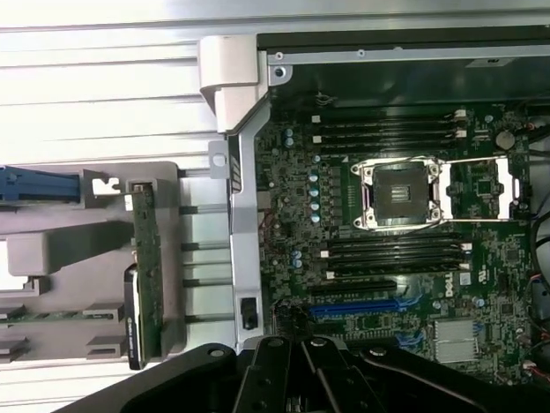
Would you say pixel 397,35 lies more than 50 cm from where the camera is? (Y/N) N
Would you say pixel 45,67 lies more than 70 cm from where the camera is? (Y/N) N
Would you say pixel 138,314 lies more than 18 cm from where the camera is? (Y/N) Y
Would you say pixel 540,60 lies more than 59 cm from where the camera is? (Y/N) N
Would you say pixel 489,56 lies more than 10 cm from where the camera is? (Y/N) Y
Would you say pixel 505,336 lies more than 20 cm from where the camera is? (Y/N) Y
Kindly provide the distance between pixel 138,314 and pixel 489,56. 32.0 cm
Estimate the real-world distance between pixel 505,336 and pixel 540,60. 28.2 cm
